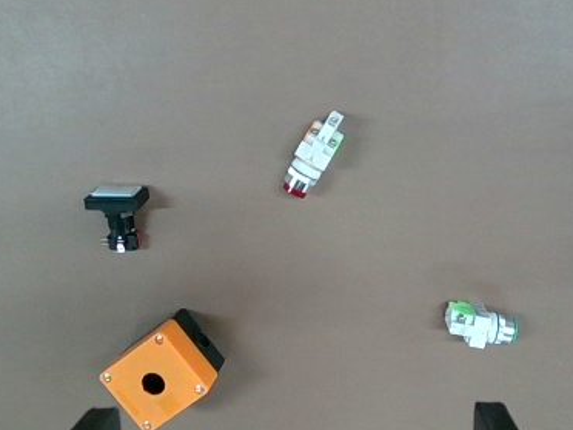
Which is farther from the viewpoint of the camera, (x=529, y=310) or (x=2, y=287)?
(x=2, y=287)

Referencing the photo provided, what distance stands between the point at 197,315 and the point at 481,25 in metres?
0.384

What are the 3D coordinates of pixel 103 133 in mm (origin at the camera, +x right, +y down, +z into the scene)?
(-172, -78, 580)

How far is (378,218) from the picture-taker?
1.834 feet

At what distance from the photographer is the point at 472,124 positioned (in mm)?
528

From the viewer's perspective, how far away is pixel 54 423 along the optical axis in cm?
65.4

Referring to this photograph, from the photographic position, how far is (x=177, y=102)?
0.564m

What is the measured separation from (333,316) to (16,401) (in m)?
0.348

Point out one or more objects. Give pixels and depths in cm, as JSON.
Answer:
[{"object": "orange box", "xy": [160, 369], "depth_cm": 55.2}, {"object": "red button", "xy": [316, 153], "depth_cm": 52.0}]

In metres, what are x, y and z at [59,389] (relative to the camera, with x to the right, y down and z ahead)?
(-0.234, 0.180, 0.645)

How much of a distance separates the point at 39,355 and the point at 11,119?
0.241 meters

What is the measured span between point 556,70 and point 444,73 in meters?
0.100

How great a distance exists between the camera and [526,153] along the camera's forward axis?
52.7cm

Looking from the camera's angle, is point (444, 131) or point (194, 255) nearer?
point (444, 131)

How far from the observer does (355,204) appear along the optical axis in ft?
1.837

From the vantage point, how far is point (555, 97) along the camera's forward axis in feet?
1.682

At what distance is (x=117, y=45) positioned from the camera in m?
0.561
